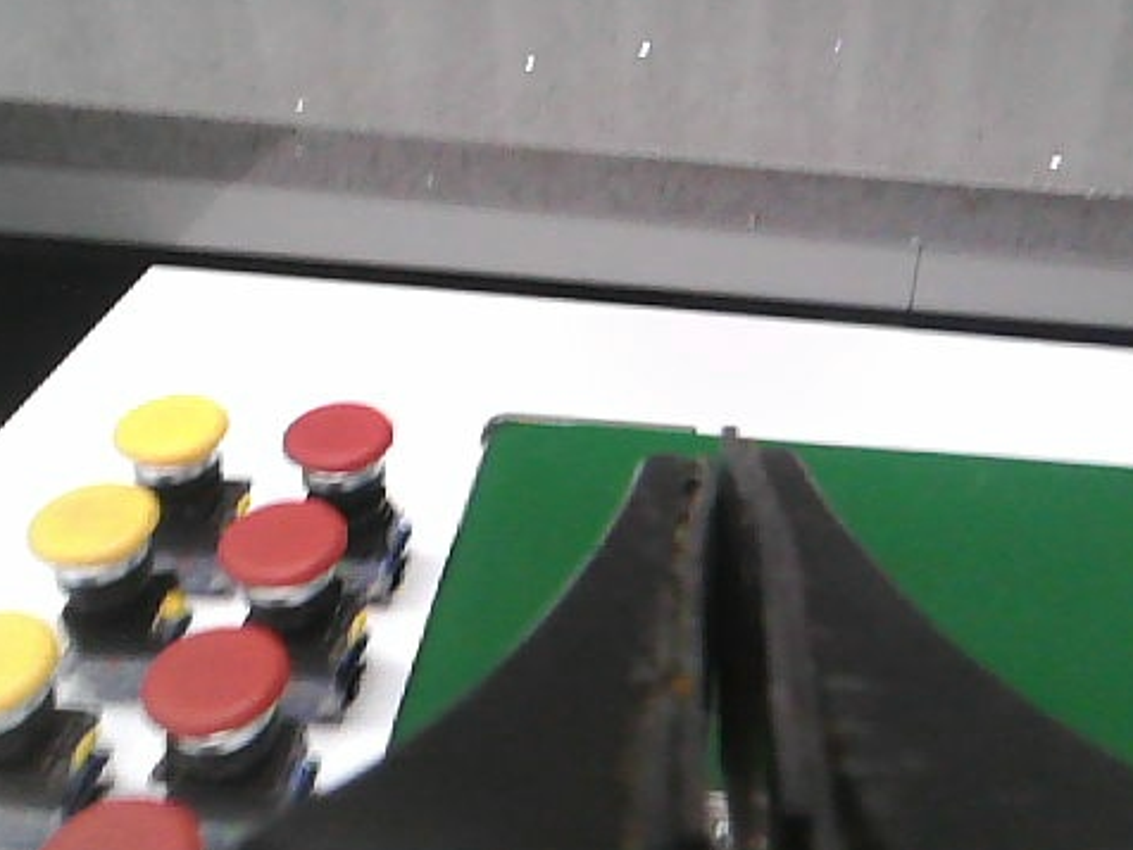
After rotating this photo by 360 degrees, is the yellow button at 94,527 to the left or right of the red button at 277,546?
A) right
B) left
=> B
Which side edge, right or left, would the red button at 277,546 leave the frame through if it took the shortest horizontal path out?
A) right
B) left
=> B
